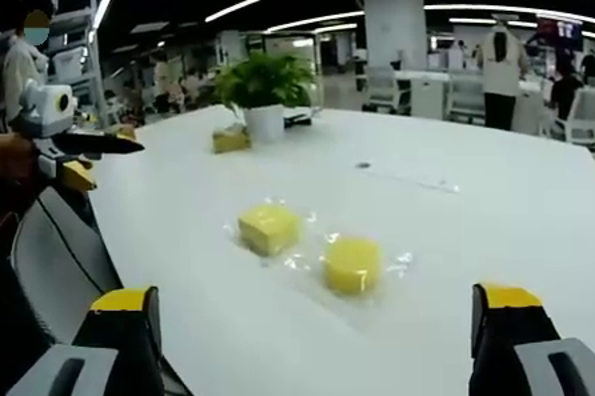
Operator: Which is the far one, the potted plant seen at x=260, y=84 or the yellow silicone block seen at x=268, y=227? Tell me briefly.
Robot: The potted plant is more distant.
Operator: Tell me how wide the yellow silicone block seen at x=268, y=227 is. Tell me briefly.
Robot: My estimate is 3.7 inches.
